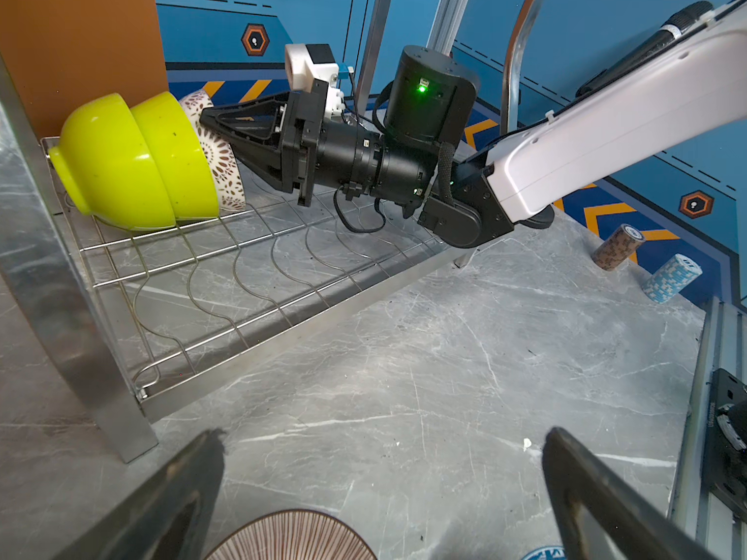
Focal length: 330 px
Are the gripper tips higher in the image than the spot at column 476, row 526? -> yes
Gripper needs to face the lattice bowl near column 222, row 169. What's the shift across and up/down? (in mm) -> 145 mm left, 22 mm up
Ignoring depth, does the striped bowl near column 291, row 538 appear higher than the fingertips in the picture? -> no
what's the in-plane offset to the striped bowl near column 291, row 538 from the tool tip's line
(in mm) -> 53 mm left, 126 mm down
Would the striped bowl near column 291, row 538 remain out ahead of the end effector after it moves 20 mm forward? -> yes
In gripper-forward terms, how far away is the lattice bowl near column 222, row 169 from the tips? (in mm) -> 236 mm
